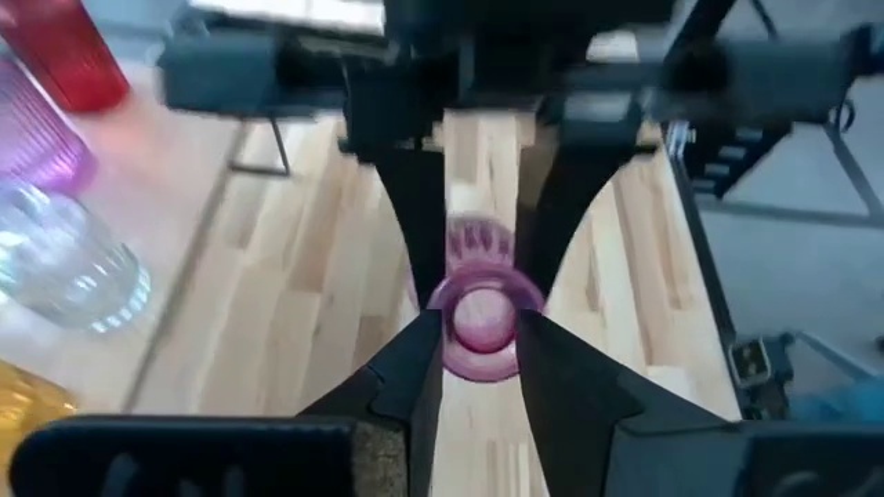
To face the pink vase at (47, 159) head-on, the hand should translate 299 millimetres left and 9 millimetres up.
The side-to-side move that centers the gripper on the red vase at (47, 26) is 305 millimetres left.
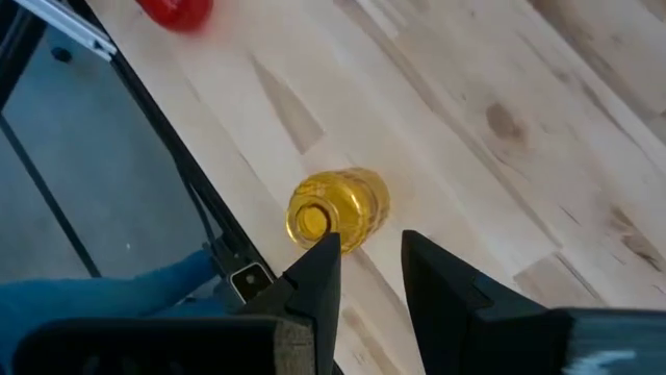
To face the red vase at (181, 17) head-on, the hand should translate 162 millimetres left and 96 millimetres up.
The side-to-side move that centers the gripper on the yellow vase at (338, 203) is 11 millimetres left.
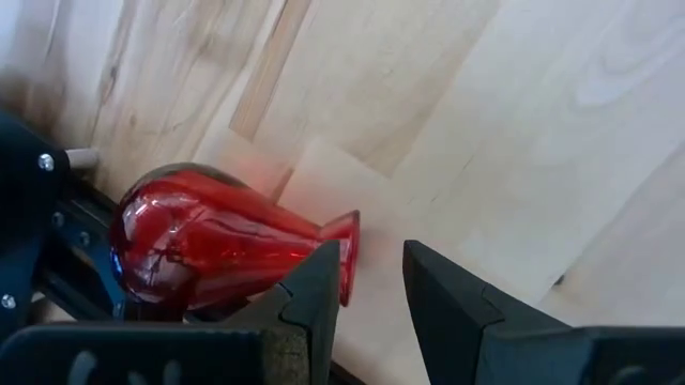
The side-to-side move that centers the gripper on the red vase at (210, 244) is 66 millimetres left.
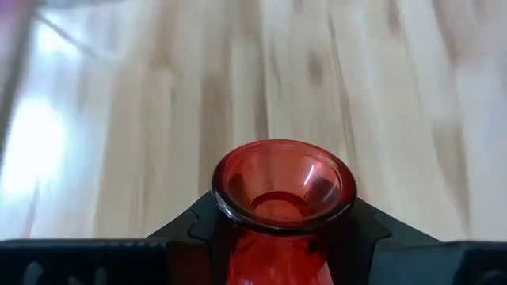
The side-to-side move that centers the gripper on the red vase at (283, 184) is 1 millimetre right.
